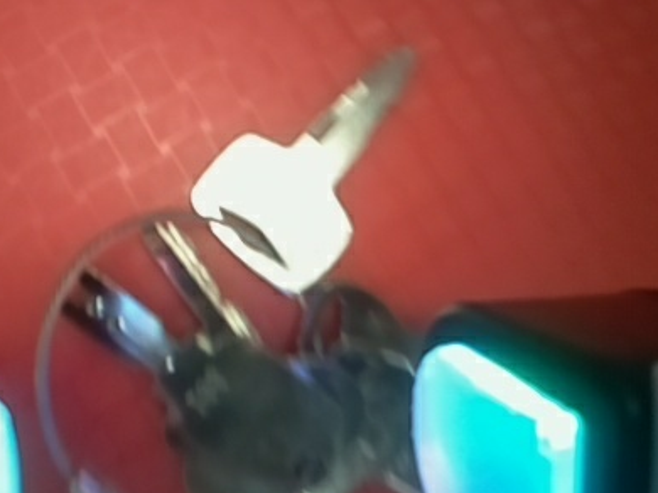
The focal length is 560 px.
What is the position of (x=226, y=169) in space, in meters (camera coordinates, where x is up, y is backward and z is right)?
(0.013, -0.095, -0.017)

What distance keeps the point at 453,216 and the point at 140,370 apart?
0.063 m

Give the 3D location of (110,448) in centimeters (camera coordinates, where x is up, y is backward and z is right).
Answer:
(-3.4, -8.9, -3.5)

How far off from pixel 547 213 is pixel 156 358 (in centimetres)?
7.9

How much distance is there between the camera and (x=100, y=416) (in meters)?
0.089

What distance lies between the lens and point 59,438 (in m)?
0.087

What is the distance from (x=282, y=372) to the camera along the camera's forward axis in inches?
3.65

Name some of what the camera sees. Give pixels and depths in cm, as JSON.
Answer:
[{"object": "silver keys", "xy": [245, 331], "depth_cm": 9.4}]

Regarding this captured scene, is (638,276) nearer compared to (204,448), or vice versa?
(204,448)

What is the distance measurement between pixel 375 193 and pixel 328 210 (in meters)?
0.010

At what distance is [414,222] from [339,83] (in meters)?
0.029

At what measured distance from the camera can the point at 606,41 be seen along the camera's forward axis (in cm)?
12.2

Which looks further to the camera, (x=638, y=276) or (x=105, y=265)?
(x=638, y=276)

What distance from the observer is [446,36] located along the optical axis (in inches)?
4.31

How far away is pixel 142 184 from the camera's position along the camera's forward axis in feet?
0.298

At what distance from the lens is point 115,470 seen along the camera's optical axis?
0.295ft

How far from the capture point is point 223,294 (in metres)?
0.095
